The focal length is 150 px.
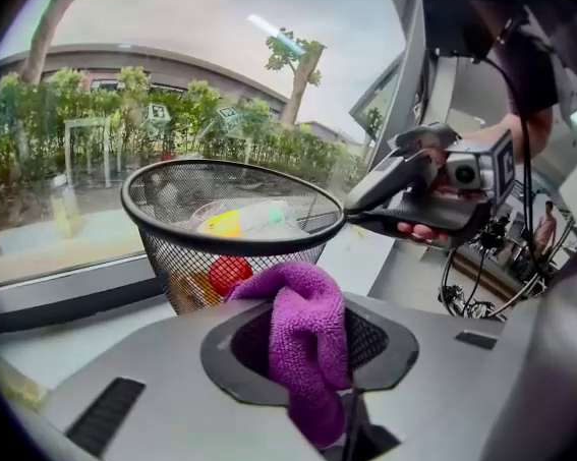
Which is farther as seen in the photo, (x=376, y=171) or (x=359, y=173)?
(x=359, y=173)

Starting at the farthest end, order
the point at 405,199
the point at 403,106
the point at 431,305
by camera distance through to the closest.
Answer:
1. the point at 431,305
2. the point at 403,106
3. the point at 405,199

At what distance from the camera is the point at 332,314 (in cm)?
7.7

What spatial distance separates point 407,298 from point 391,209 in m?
1.31

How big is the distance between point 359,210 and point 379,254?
620 mm

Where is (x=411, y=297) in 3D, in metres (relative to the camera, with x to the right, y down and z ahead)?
(0.989, 0.574, 0.985)

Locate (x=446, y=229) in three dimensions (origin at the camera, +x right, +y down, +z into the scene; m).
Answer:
(0.141, 0.002, 0.098)

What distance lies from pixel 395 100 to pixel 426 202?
38.92 inches

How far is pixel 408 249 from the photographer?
58.61 inches

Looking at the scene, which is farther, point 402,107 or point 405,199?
point 402,107

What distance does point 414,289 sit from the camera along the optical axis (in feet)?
3.50

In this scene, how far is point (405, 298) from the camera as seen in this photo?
0.97m

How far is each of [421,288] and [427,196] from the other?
1.56 metres

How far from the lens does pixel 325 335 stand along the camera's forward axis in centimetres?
7.3

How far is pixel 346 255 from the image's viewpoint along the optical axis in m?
0.58

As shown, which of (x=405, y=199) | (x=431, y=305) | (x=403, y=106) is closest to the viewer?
(x=405, y=199)

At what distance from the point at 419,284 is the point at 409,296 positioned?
283 mm

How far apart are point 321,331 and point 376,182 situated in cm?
13.8

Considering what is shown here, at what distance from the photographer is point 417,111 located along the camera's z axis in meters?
0.96

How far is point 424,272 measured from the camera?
4.263 ft

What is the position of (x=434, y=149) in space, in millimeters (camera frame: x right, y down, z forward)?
(152, -85, 108)

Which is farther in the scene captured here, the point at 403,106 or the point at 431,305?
the point at 431,305

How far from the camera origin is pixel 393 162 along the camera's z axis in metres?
0.13
